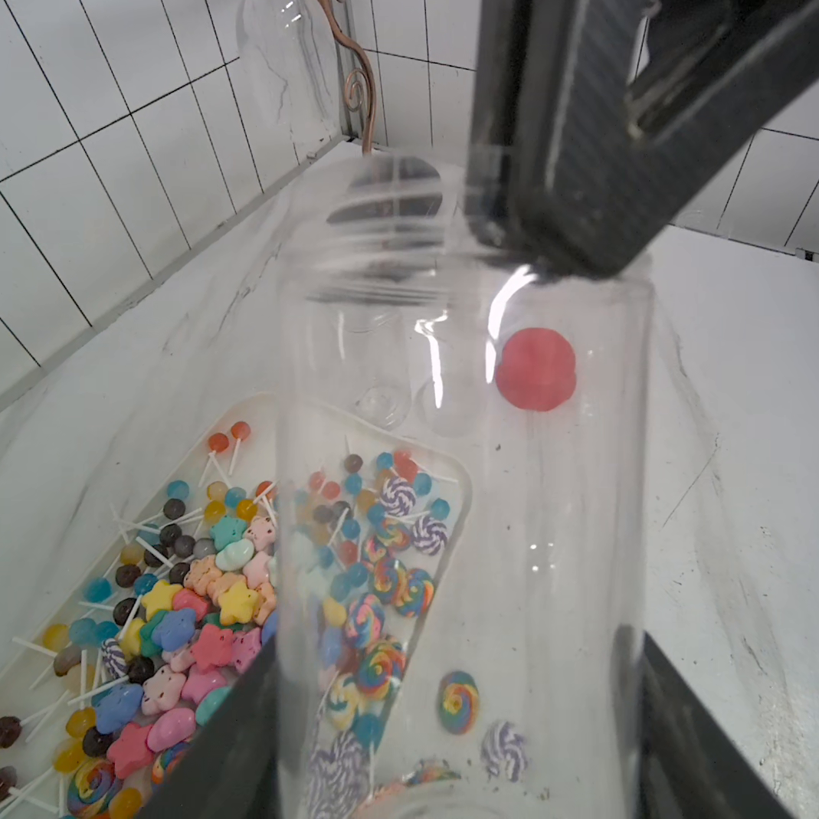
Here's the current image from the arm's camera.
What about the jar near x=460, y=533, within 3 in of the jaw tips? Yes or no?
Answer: Yes
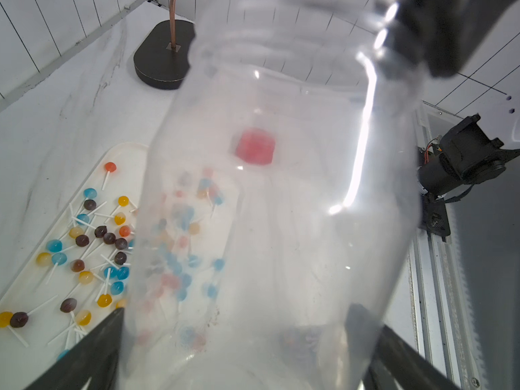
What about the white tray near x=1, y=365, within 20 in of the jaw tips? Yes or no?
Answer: Yes
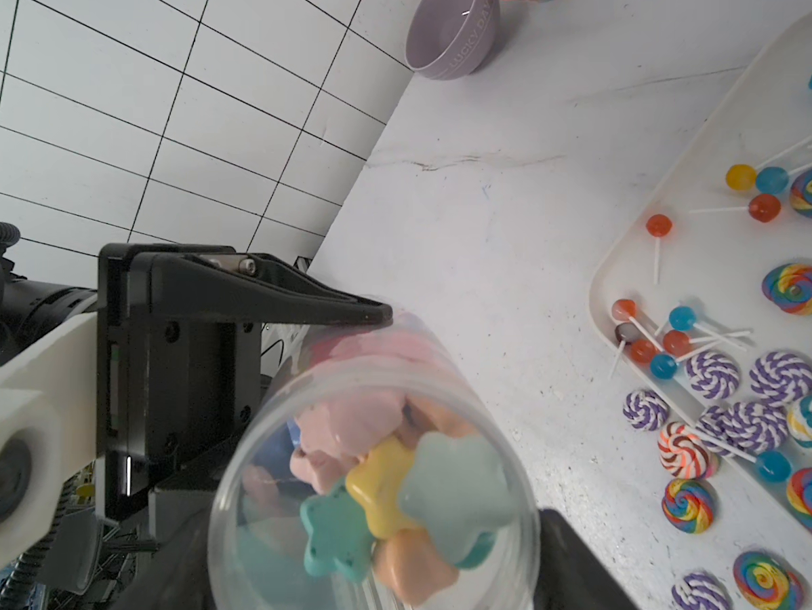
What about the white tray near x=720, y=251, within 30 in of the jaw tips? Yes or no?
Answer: Yes
